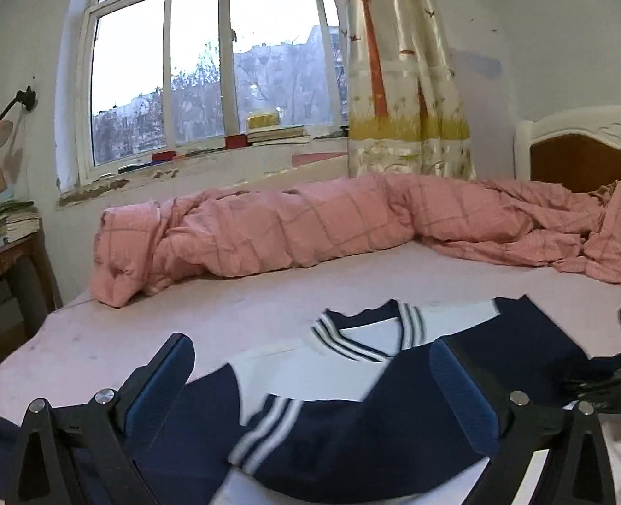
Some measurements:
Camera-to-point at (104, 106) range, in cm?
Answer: 90.9 centimeters.
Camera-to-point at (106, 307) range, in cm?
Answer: 56.6 centimeters.
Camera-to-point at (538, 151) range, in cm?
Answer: 98.4 centimeters.
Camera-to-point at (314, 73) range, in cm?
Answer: 105.3 centimeters.
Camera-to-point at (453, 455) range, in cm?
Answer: 19.3 centimeters.
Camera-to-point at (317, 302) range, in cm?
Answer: 54.4 centimeters.
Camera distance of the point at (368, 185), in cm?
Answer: 81.5 centimeters.
